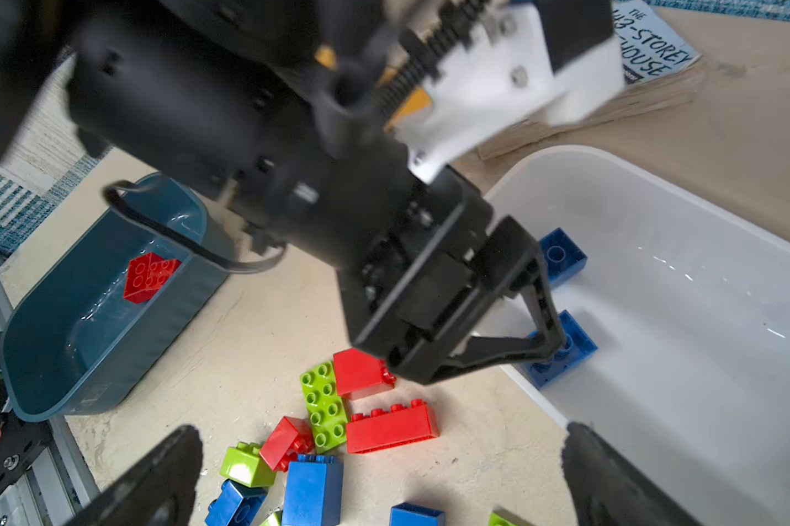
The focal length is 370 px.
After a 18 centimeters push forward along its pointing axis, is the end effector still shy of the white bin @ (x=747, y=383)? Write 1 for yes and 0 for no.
0
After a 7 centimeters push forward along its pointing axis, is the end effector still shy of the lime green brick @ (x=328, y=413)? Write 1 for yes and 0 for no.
1
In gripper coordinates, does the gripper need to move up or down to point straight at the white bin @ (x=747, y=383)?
Down.
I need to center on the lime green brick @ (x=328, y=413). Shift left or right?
Left.
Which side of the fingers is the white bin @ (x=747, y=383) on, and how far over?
Right: 239 millimeters.
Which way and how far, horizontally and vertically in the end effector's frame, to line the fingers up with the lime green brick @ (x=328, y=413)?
Left: 48 millimeters; down: 174 millimeters.
